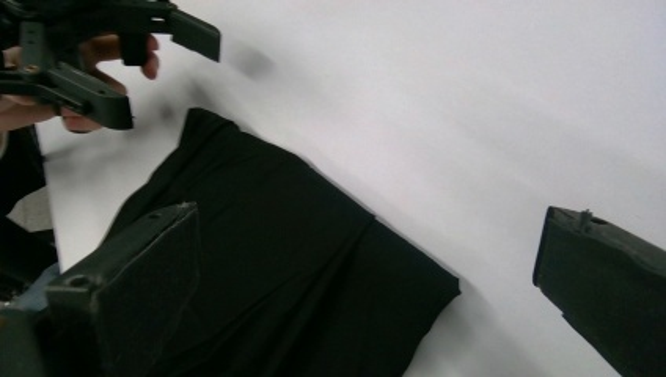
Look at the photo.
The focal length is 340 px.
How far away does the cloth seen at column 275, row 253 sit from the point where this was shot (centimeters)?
19.7 cm.
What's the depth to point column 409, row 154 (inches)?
8.1 in.
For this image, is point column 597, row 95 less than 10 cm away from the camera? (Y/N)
N.
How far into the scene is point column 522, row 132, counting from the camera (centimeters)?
18.7 cm.
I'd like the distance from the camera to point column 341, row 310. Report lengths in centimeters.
16.6 cm.
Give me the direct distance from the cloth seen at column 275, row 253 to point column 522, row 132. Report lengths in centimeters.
15.3 cm.
